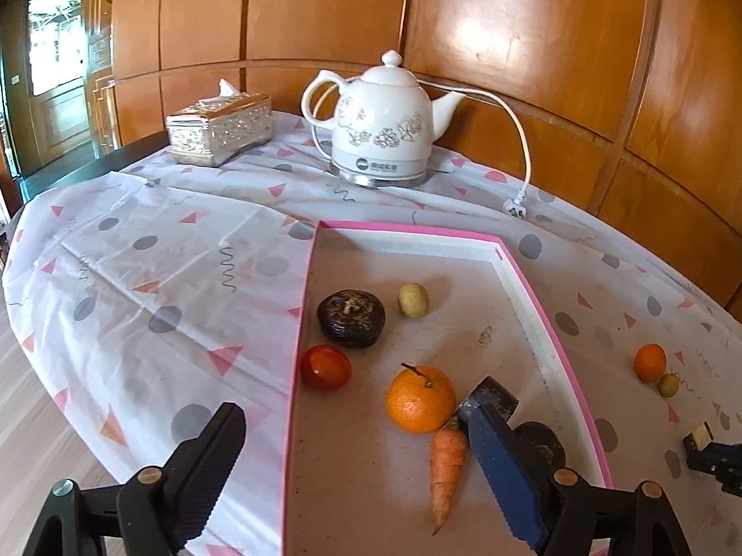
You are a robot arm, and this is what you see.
toward the gold tissue box at x=212, y=130, the camera-relative depth direction for the dark round fruit at x=351, y=317: farther
The side of the image the gold tissue box at x=212, y=130 must move toward to reach the red tomato at x=327, y=368 is the right.
direction to move the gold tissue box at x=212, y=130 to reach the pink-rimmed tray at x=360, y=545, left or right: right
Looking at the image, the white kettle is positioned relative to the dark round fruit at x=351, y=317 in this vertical direction: up.
Left/right direction to push the gold tissue box at x=212, y=130 to the white kettle: right.
The gold tissue box at x=212, y=130, when compared with the dark round fruit at x=351, y=317 in the photo, sits on the left.
The way the pink-rimmed tray at x=360, y=545 must go, vertically in the frame, to land at the red tomato at x=327, y=368 is up.
